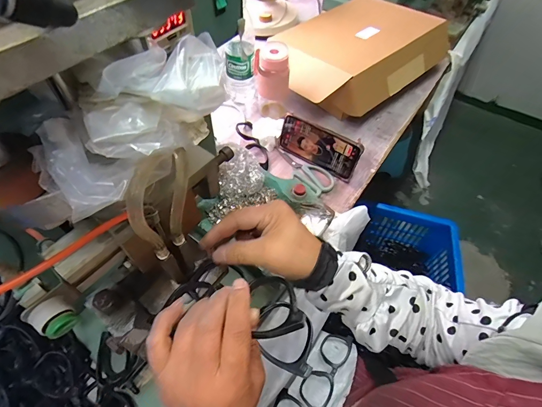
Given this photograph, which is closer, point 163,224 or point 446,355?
point 163,224

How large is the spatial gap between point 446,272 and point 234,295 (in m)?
0.898

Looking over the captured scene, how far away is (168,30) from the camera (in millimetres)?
244

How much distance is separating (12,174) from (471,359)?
13.48 inches

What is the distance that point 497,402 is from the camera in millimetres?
222

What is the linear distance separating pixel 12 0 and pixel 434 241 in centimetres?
111.2

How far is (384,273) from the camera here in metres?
0.331

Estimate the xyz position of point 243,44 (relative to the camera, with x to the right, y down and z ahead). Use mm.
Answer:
(-60, -349, 693)

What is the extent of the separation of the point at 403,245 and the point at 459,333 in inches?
32.91

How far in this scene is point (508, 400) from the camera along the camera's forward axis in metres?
0.219

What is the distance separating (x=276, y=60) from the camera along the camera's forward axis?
60.5 centimetres

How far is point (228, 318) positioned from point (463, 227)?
151.1 cm

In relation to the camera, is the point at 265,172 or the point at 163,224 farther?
the point at 265,172

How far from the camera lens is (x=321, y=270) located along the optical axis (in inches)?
11.10

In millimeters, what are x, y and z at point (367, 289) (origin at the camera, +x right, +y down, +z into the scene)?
(89, 80, 293)

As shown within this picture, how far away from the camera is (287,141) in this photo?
0.652 meters

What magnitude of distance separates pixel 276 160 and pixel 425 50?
46.5cm

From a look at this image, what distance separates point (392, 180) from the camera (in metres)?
1.597

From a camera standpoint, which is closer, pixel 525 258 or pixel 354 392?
pixel 354 392

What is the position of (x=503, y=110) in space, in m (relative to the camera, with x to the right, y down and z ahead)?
(1.434, -0.572, 1.949)

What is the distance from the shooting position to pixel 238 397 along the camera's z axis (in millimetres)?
216

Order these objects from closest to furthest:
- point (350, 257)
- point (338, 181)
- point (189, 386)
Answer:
point (189, 386)
point (350, 257)
point (338, 181)

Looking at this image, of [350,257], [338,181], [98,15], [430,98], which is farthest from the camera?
[430,98]
